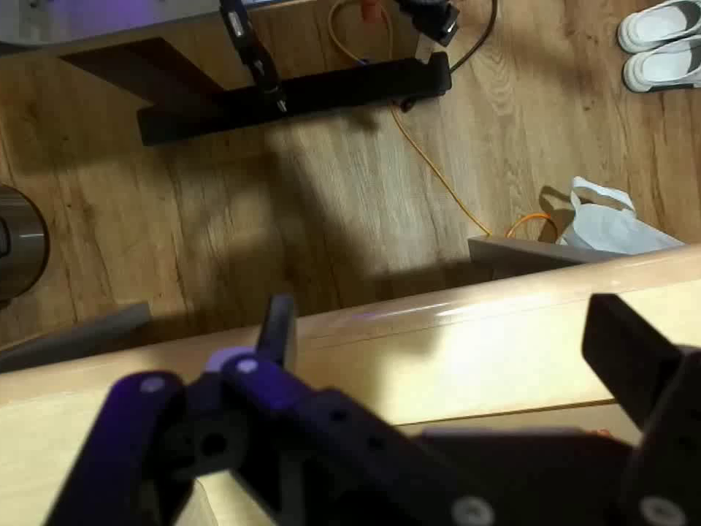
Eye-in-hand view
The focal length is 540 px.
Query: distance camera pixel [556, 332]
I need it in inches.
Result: 18.0in.
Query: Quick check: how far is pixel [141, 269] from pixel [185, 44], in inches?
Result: 20.1in.
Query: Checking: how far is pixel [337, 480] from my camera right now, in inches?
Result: 3.3in.
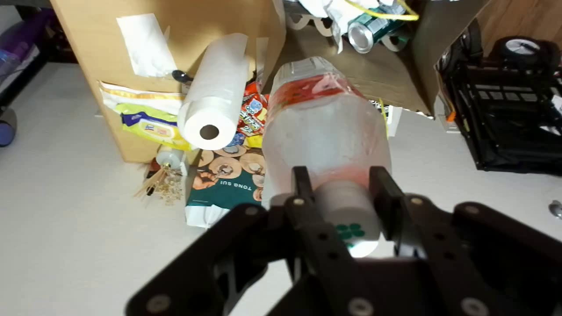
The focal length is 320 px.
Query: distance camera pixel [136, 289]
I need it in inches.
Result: 34.5in.
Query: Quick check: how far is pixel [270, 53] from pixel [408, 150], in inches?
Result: 37.6in.
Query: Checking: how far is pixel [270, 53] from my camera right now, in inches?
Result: 19.9in.
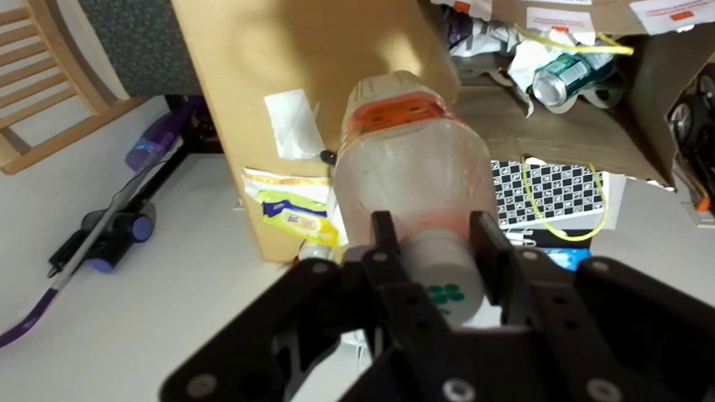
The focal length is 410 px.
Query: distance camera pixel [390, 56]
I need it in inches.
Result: 31.8in.
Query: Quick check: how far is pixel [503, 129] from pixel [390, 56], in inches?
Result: 13.4in.
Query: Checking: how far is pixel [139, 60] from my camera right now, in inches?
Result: 49.0in.
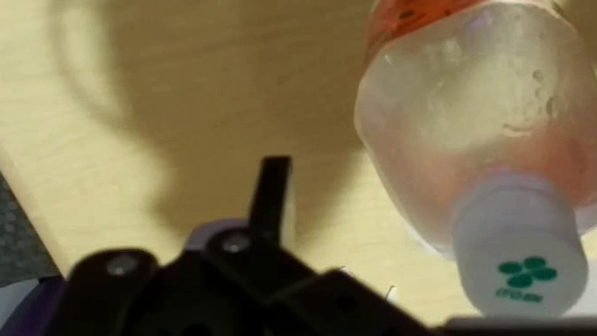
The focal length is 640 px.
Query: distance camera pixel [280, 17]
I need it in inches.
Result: 17.3in.
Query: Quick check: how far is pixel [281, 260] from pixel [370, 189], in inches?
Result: 15.1in.
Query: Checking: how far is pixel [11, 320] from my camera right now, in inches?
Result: 53.7in.
